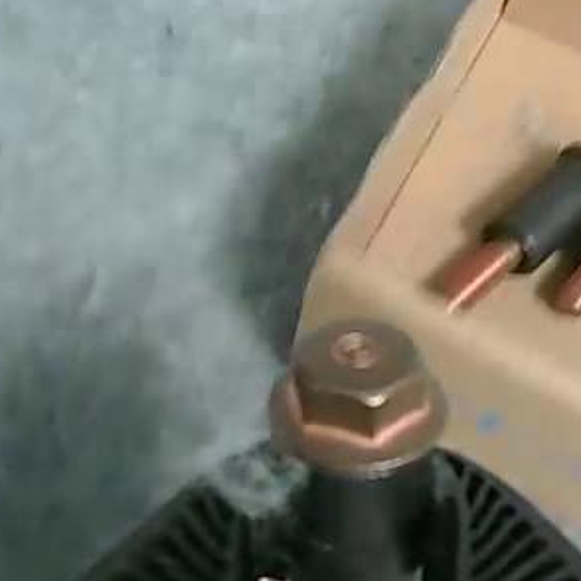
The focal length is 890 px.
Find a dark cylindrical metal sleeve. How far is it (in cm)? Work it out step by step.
Pixel: (576, 190)
Endpoints: (532, 188), (575, 232)
Size in the image = √((575 - 532)² + (232 - 188)²) = 62 px
Actual size ≈ 1.7 cm
Distance from the camera = focal length × actual size / size in the image = 890 × 1.7 / 62 = 24.4 cm
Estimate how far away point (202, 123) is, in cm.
24.6
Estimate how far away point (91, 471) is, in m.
0.192
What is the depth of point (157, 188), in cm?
23.1
